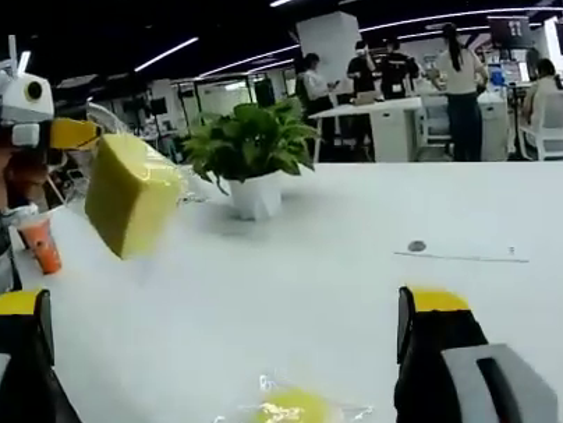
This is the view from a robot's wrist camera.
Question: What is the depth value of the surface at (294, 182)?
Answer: 1.143 m

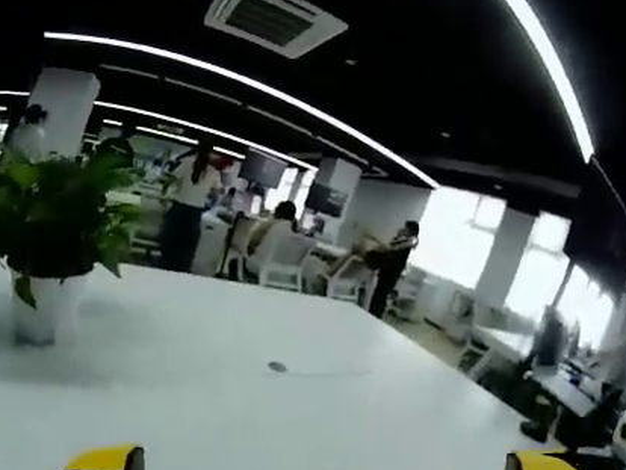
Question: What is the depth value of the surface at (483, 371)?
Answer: 2.001 m

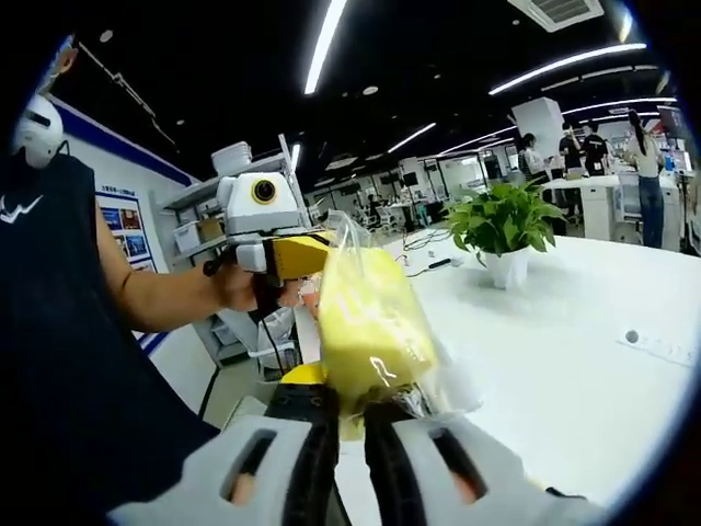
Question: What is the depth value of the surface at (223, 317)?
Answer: 1.040 m

